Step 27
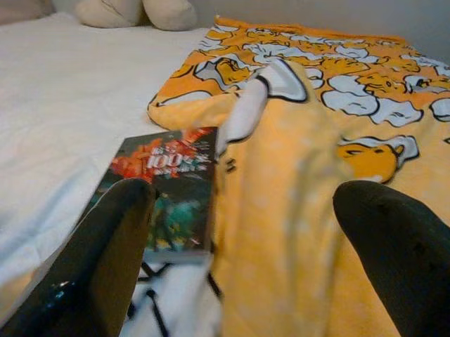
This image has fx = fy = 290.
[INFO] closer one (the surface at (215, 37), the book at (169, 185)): book at (169, 185)
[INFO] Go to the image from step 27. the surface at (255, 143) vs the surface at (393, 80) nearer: surface at (255, 143)
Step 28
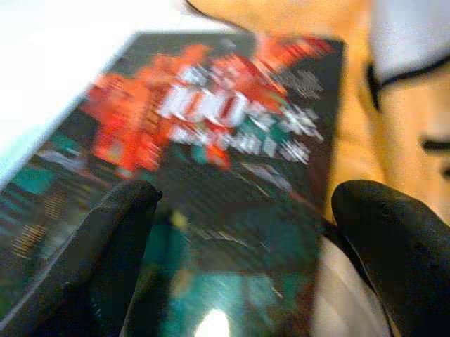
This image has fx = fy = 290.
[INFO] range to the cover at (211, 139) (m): 0.123
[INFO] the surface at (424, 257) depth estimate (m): 0.060
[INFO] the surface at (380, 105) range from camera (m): 0.108
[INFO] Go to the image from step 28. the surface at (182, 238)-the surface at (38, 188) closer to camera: surface at (182, 238)
